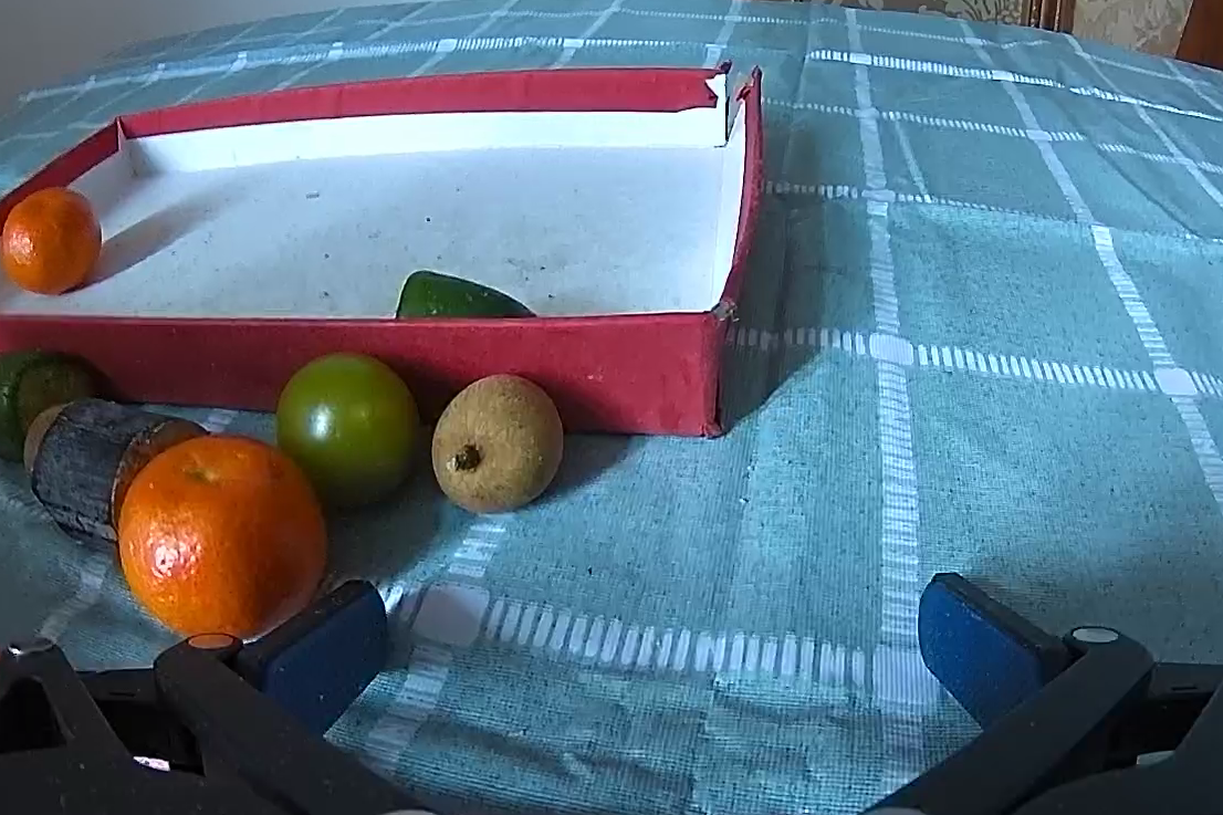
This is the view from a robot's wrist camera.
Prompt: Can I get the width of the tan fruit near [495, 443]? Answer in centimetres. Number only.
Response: 2.8

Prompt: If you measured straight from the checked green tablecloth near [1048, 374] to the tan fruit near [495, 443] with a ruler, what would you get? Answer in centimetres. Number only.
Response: 15.3

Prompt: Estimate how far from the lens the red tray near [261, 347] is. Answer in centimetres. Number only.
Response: 18.7

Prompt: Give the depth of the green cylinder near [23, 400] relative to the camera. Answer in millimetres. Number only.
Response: 178

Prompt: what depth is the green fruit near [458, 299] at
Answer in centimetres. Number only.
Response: 19.4

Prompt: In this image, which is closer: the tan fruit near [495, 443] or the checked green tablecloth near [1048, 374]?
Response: tan fruit

